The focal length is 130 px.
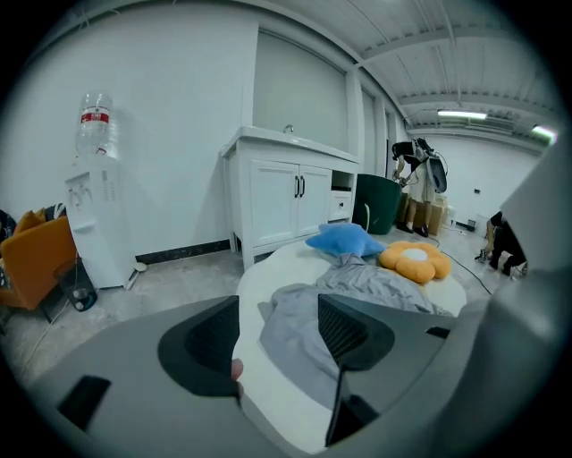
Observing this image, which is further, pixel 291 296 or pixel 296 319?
pixel 291 296

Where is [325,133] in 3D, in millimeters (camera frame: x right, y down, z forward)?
(528, -1204, 1453)

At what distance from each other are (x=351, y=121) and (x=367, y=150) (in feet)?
2.570

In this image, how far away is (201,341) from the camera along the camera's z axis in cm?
4.9

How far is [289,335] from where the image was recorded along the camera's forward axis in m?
0.225

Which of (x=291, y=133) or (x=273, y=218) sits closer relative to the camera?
(x=273, y=218)

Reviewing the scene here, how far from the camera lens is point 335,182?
1144 millimetres

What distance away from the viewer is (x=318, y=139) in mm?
1419

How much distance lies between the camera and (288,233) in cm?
79.8

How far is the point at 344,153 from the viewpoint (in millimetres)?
850

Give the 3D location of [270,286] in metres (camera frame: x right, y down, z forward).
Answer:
(-0.043, 0.186, 0.419)

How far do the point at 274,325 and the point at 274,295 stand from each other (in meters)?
0.115

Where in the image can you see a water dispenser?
(94,224)

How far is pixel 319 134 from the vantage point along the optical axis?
140.6 cm

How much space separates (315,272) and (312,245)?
0.420 feet

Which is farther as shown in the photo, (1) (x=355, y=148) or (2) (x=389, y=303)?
(1) (x=355, y=148)

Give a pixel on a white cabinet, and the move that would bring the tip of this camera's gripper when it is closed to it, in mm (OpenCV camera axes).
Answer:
[287,198], offset (11, -224, 614)

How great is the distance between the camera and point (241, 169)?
551mm

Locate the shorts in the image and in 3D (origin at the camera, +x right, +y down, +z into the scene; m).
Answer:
(358, 285), at (0.225, 0.169, 0.358)

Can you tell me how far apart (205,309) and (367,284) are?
1.404 ft
